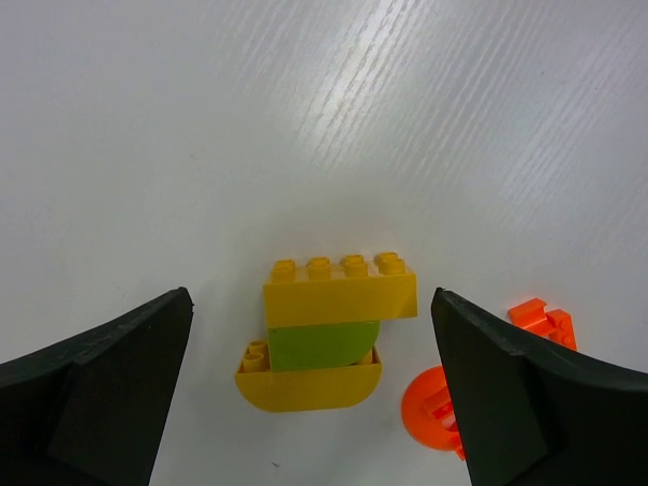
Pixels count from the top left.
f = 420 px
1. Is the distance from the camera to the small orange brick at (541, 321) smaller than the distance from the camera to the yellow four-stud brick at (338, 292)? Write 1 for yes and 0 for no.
0
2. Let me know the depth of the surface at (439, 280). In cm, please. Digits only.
20.4
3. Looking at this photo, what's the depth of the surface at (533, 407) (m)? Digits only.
0.077
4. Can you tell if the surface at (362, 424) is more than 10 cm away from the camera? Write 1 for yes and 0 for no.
1
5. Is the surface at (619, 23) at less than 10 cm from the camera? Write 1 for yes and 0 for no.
0
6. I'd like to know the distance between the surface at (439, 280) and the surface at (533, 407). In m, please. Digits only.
0.128
